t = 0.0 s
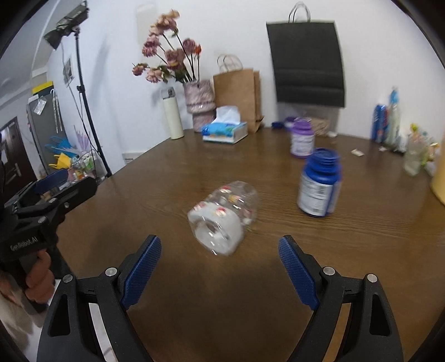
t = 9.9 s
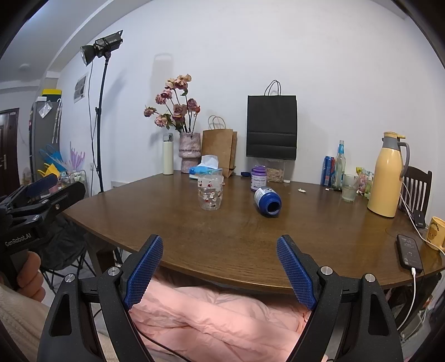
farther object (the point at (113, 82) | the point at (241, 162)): the point at (113, 82)
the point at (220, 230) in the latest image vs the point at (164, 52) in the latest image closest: the point at (220, 230) in the latest image
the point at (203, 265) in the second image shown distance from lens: 9.9 inches
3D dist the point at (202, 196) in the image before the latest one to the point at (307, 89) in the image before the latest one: 19.1 inches
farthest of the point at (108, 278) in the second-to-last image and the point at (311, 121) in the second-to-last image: the point at (311, 121) in the second-to-last image
